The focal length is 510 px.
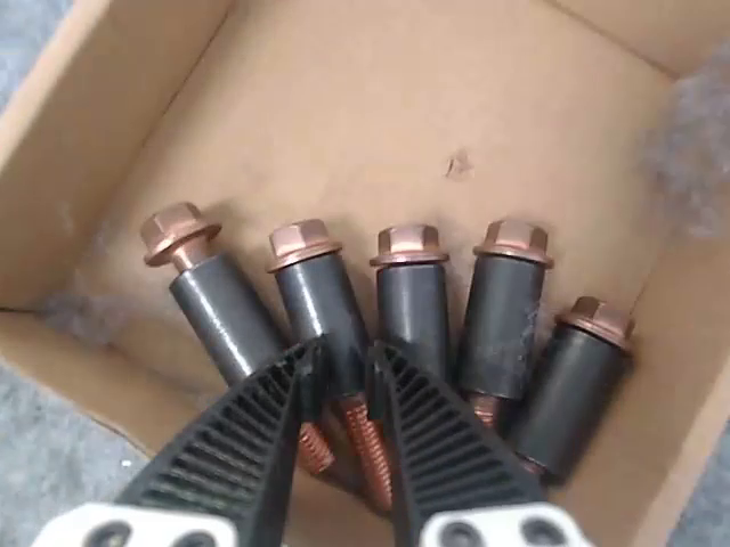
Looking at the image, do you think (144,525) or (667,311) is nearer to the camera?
(144,525)

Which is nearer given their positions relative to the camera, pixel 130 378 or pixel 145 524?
pixel 145 524

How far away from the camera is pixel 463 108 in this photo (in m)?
0.140

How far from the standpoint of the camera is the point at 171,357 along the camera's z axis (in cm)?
12.7

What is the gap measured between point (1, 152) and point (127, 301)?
4.3 centimetres

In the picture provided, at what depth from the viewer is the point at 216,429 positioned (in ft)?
0.292

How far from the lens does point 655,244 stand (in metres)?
0.137

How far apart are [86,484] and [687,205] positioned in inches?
6.31

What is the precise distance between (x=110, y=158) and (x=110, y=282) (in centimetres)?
3.0

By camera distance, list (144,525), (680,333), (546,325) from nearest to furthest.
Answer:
(144,525) < (680,333) < (546,325)

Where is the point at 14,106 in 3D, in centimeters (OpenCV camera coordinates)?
(-7.0, -3.3, 9.9)

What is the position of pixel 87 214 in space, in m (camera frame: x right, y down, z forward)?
(-0.071, -0.015, 0.126)

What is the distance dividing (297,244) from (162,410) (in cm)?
4.7

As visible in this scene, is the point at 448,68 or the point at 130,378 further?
the point at 448,68

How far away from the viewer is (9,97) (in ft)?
0.449

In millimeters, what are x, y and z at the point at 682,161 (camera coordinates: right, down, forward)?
(78, -29, 131)

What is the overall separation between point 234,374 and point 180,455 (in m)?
0.031

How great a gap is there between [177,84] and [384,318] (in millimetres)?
82

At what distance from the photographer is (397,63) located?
0.464ft

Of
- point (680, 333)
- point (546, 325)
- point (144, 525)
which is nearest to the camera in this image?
point (144, 525)

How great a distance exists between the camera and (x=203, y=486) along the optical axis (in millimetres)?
78

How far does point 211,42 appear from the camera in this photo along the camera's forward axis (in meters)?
0.139

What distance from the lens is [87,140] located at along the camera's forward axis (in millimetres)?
116
